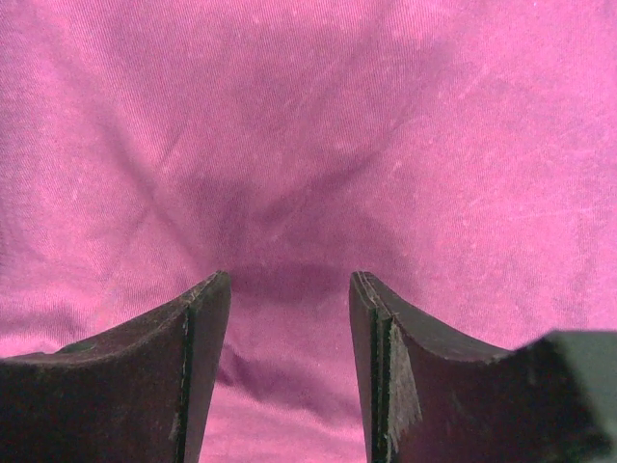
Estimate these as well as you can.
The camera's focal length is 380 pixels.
Operator: Which one is deeper in the image, point (x=334, y=400) or the cloth located at (x=289, y=144)?
Robot: Point (x=334, y=400), I'd say.
Operator: Can you tell how far point (x=192, y=182) is from the camera?
Robot: 15.1 cm from the camera.
Operator: depth from camera for point (x=353, y=394)
Robot: 18.8 cm or so.
Operator: what is distance of point (x=171, y=122) to the camera
Robot: The camera is 14.3 cm from point (x=171, y=122).
Operator: So how far away from us is point (x=342, y=40) in this picture?
Robot: It's about 13.4 cm away.
Operator: I'd like the distance from the camera to point (x=11, y=121).
Robot: The depth is 14.2 cm.
